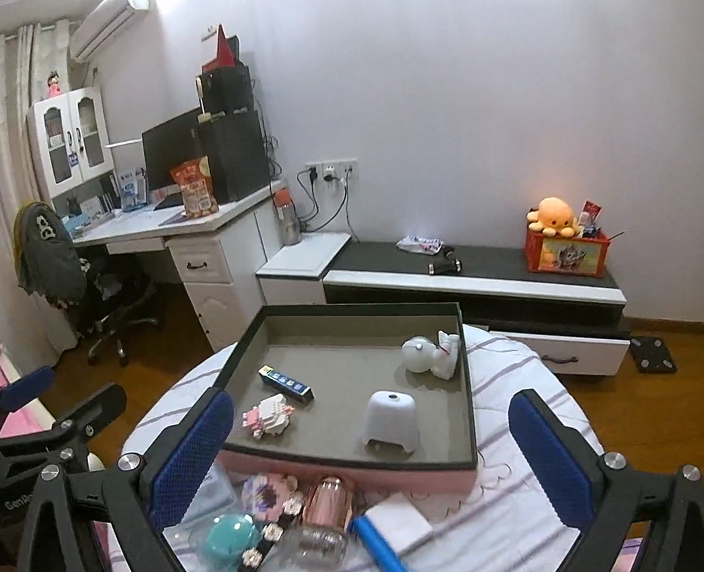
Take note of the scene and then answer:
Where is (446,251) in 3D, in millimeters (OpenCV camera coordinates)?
(387, -144, 1310)

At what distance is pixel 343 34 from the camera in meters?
1.081

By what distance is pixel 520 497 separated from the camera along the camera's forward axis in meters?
0.229

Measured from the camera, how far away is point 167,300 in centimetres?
215.4

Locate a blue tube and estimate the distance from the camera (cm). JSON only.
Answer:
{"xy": [391, 564], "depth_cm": 18.7}

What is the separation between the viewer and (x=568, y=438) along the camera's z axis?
0.070 metres

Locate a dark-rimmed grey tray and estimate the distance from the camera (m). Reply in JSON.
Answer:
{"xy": [354, 310], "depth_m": 0.454}

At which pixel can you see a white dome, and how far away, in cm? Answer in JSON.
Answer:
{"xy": [391, 422], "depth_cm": 28.8}

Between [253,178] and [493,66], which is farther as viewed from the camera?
[253,178]

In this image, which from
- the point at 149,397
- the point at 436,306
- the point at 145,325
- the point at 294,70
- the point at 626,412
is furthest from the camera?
the point at 145,325

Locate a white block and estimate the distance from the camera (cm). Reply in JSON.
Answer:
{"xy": [399, 521], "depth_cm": 22.2}

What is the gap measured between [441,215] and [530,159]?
46.4 cm

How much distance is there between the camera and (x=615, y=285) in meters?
0.969

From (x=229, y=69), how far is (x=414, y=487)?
1.468 m

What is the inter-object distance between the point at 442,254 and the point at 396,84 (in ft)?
2.401

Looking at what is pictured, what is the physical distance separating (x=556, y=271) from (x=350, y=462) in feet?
3.881

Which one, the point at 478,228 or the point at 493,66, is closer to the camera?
the point at 493,66

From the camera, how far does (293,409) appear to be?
1.127ft

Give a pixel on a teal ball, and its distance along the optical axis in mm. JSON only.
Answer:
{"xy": [233, 534], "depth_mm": 215}

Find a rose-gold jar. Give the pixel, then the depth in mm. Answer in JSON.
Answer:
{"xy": [322, 521], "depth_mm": 218}

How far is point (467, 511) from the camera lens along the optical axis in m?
0.232

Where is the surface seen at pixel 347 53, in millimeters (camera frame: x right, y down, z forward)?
(-33, -968, 1123)

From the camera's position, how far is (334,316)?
460mm
